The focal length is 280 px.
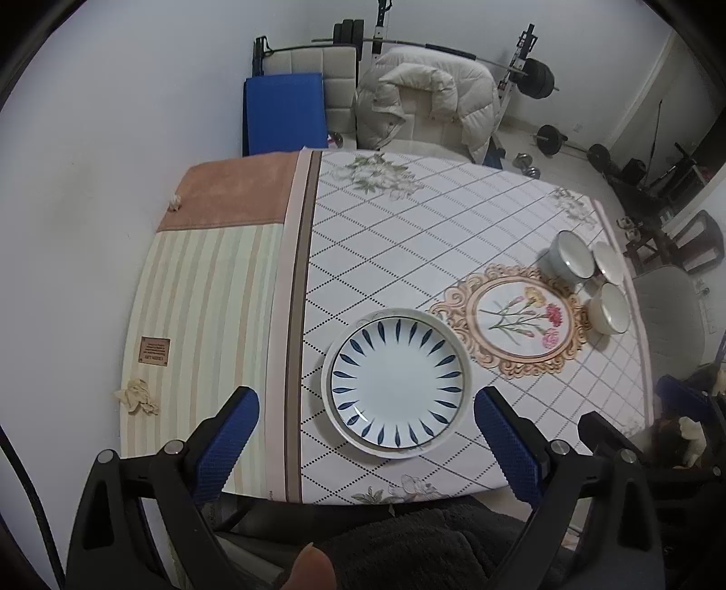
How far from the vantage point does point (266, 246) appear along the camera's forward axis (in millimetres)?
456

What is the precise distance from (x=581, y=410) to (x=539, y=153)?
7.468 feet

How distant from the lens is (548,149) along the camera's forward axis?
1.679 m

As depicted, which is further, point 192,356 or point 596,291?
point 596,291

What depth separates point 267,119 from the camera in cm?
76.9

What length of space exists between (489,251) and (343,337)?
0.320m

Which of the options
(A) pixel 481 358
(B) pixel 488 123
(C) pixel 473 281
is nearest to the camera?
(A) pixel 481 358

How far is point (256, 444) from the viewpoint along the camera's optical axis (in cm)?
34.4

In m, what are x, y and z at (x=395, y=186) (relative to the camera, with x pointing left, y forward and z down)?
(-0.063, 0.518, -0.244)

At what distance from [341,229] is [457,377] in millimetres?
310

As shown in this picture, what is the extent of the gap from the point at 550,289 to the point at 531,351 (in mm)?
143

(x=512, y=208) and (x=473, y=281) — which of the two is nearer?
(x=473, y=281)

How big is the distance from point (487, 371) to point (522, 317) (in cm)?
12.2

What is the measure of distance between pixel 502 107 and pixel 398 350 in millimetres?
2132

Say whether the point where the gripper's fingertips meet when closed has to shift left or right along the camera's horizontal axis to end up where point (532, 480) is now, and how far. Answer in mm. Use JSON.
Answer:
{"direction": "right", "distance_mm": 53}

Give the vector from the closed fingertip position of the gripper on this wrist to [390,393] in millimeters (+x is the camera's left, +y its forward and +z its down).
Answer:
(-36, 233, 81)

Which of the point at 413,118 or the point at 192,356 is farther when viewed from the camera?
the point at 413,118

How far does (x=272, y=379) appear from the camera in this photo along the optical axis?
1.249 feet

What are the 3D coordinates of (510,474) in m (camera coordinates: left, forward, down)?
(-0.053, 0.077, 0.060)

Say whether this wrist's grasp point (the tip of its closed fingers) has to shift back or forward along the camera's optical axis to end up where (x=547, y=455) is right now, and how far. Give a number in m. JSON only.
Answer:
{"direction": "back", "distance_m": 0.066}

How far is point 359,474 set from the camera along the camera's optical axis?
340mm

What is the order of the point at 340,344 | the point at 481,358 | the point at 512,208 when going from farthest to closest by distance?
the point at 512,208, the point at 481,358, the point at 340,344

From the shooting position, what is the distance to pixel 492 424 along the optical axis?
9.5cm

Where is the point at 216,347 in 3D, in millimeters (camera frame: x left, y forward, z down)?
(234, 391, 62)

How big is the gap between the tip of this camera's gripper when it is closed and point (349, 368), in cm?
24.1

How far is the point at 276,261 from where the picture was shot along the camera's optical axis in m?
0.447

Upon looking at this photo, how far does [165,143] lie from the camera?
0.403 metres
